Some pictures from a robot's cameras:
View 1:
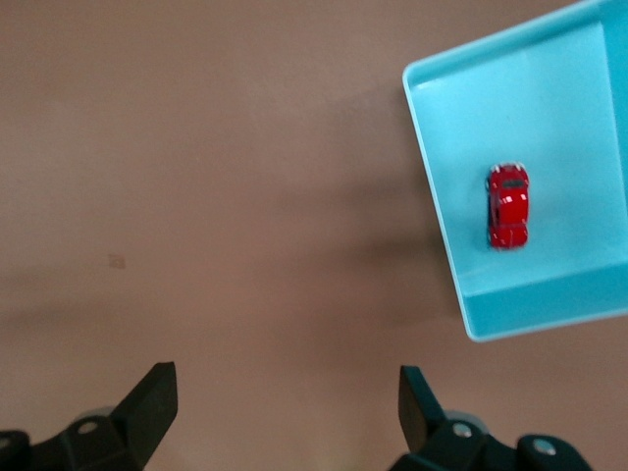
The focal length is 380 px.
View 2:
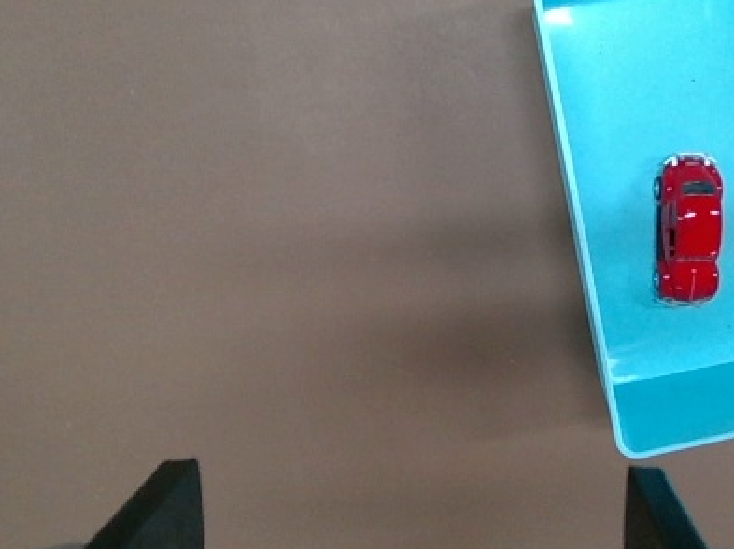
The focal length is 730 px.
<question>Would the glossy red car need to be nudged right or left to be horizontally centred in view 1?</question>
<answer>left</answer>
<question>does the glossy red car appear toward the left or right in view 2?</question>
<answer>right</answer>
